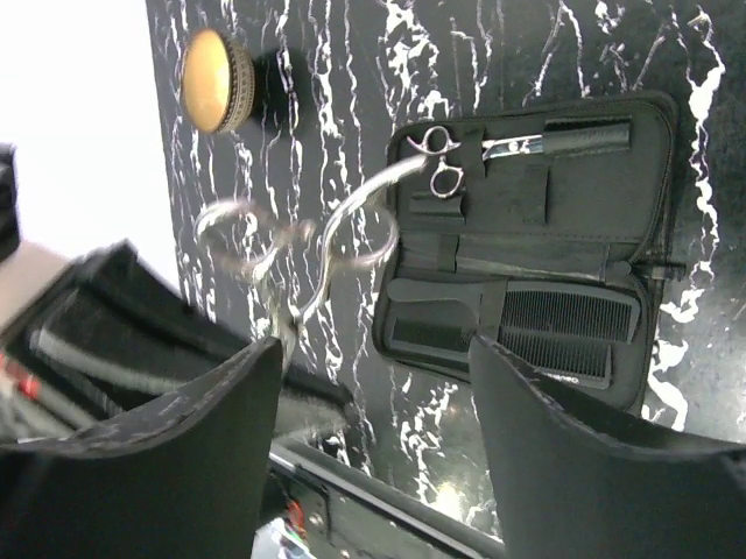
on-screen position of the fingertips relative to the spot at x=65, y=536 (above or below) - Above
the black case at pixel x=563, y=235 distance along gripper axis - 14.9 cm
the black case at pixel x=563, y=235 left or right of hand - Right
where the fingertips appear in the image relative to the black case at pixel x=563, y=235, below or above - Below
